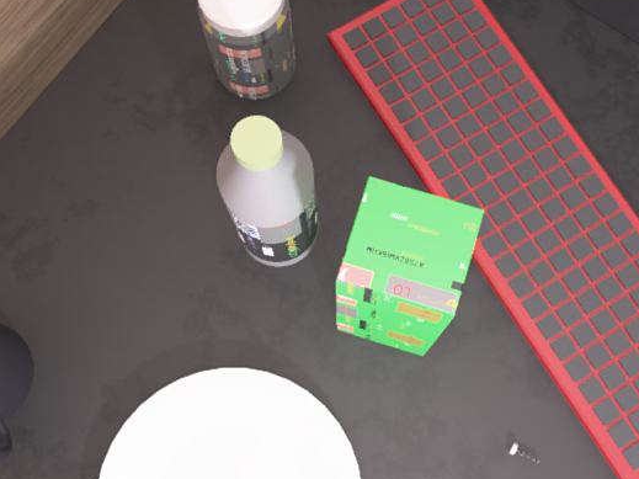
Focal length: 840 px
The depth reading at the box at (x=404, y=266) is 48.2 centimetres.
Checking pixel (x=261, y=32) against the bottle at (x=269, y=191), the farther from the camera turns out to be pixel (x=261, y=32).
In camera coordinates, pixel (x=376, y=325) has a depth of 58.7 centimetres.
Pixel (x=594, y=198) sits 67.0 centimetres from the camera.
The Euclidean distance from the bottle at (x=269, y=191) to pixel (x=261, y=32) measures 14.9 centimetres.
